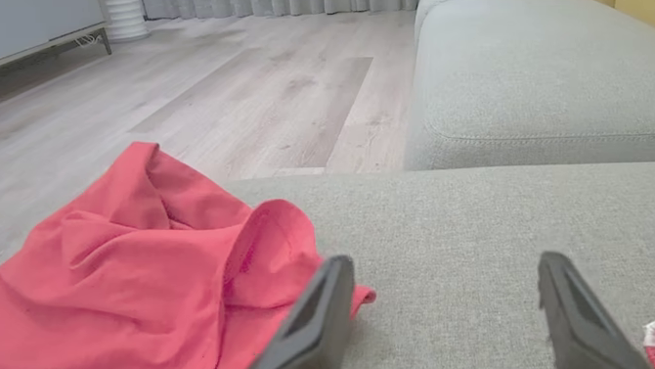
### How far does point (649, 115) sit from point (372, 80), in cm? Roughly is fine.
154 cm.

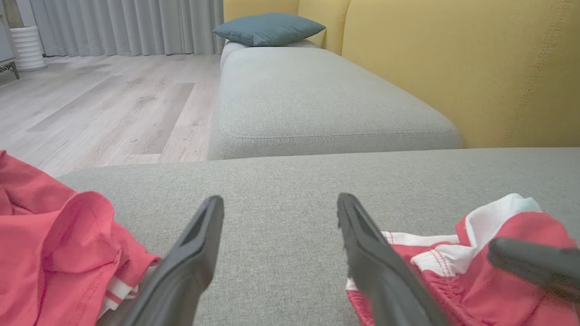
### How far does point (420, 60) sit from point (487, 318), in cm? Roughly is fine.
87 cm.

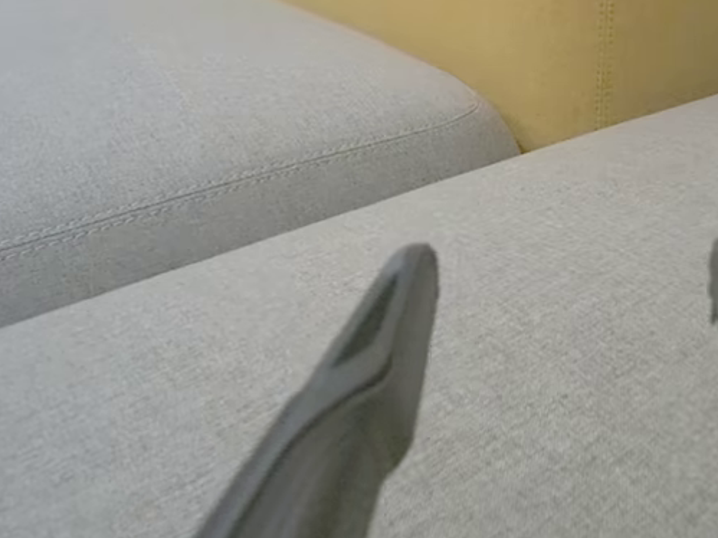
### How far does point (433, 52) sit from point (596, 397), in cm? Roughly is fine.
57 cm.

